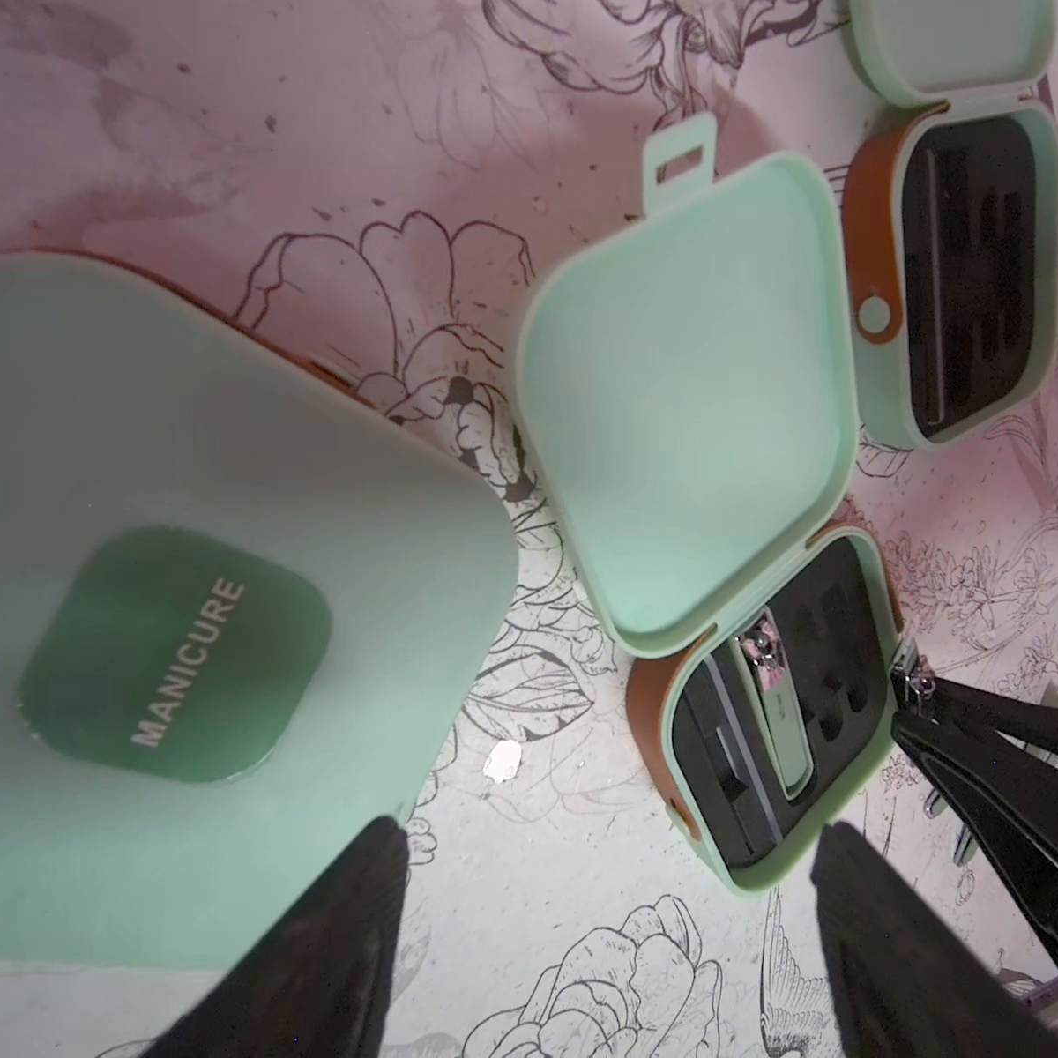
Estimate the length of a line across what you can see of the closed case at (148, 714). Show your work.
Physical size ≈ 11.3 cm
Endpoints: (138, 966), (167, 290)
Apparent size = sqrt((167 - 138)^2 + (966 - 290)^2) = 677 px
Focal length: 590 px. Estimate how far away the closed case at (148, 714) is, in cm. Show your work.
Depth = focal length * physical size / apparent size = 590 * 11.3 / 677 = 9.8 cm
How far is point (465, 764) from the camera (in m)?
0.166
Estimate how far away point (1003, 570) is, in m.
0.299
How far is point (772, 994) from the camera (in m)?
0.261
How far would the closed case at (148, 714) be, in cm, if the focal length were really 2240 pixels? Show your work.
Depth = focal length * physical size / apparent size = 2240 * 11.3 / 677 = 37.4 cm
